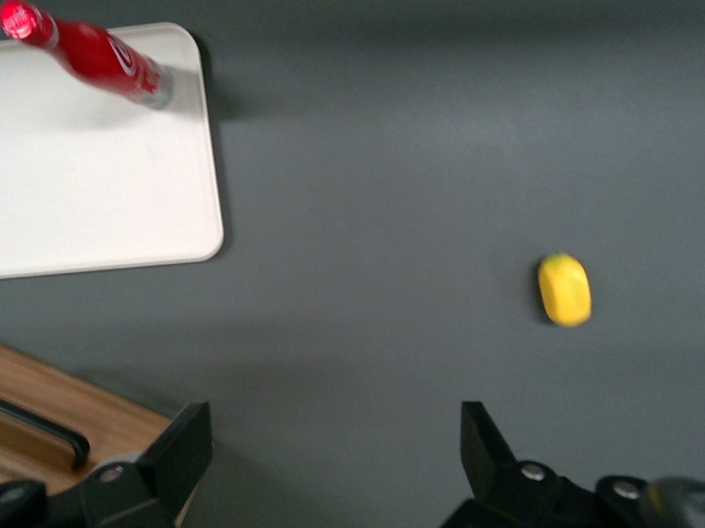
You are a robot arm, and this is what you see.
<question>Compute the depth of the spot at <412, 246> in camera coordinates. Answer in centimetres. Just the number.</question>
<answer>51.0</answer>
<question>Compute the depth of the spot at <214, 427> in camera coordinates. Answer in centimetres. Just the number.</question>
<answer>55.1</answer>
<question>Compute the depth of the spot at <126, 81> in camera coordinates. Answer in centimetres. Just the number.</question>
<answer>40.4</answer>
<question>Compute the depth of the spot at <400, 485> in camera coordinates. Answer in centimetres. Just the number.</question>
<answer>55.6</answer>
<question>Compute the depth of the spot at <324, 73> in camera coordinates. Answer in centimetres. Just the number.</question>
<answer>48.3</answer>
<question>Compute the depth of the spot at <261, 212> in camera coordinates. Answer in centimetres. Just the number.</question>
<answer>50.9</answer>
